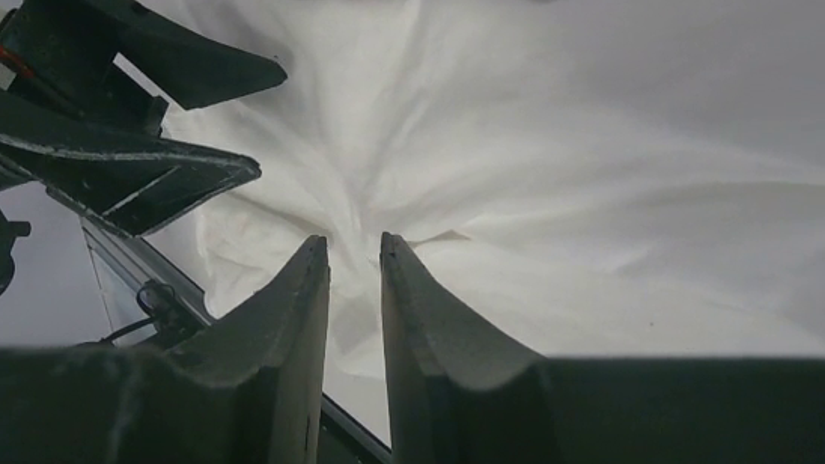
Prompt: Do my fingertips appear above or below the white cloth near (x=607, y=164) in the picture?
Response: Below.

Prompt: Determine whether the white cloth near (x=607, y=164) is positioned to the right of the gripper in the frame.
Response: Yes.

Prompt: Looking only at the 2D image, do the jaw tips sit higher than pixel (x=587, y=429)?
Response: Yes.

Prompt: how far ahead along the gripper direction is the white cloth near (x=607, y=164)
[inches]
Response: About 2.0 in.

